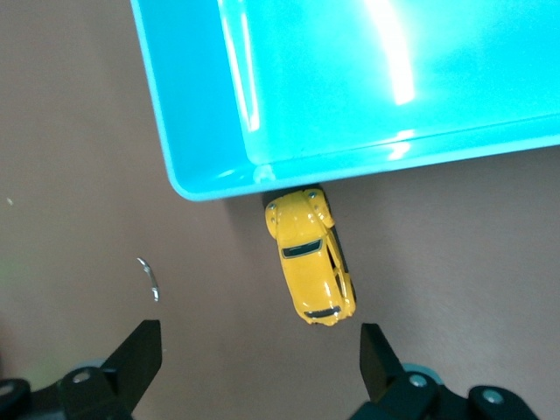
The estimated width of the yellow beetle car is four centimetres.
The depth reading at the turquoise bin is twenty-five centimetres.
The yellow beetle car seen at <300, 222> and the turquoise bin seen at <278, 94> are ten centimetres apart.
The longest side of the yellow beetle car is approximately ten centimetres.
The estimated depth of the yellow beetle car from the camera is twenty-four centimetres.
